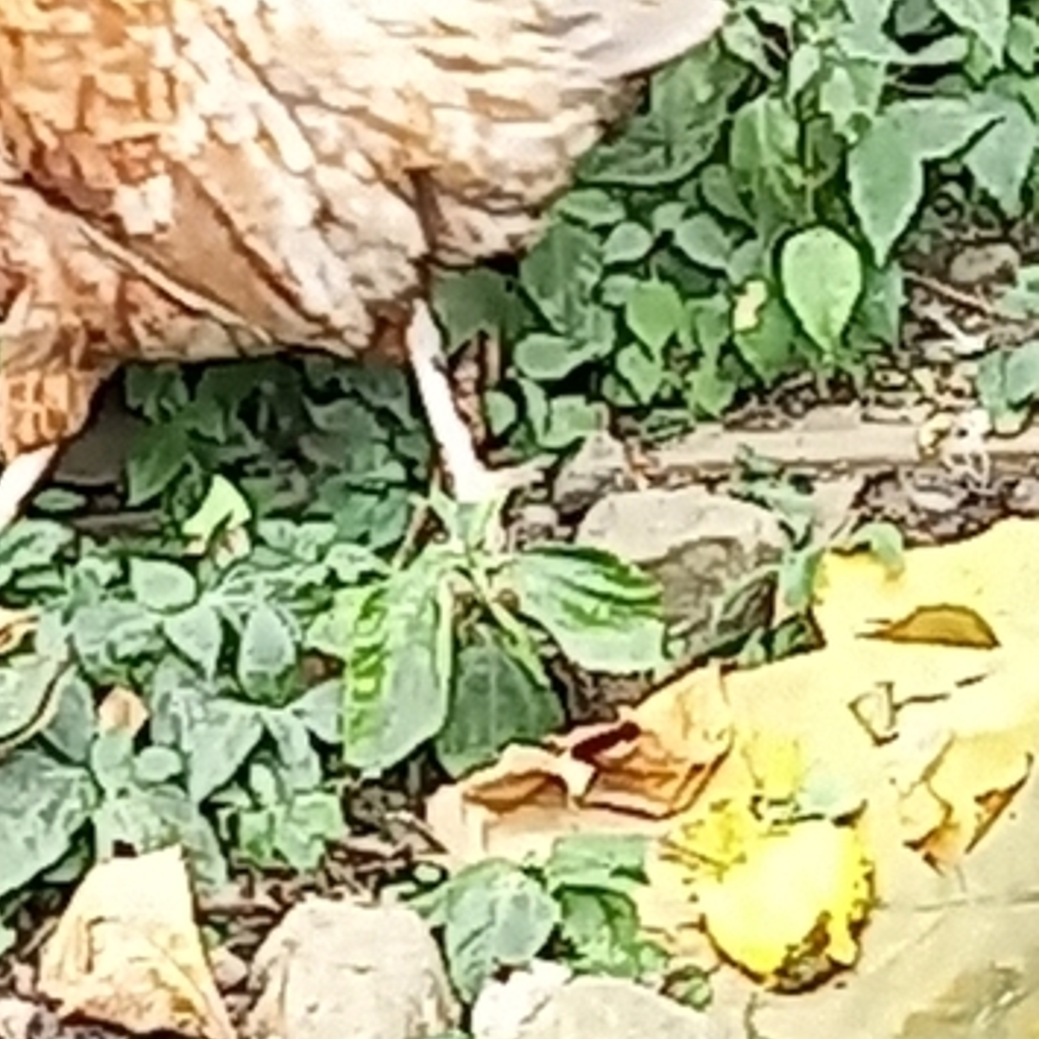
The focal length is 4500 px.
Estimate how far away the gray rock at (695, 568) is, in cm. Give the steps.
Edge pixels: (601, 497), (730, 611)
True span ~ 13.6 cm
Span in the image = sqrt((730 - 601)**2 + (611 - 497)**2) = 172 px
Distance = focal length * true span / span in the image = 4500 * 13.6 / 172 = 355.8 cm
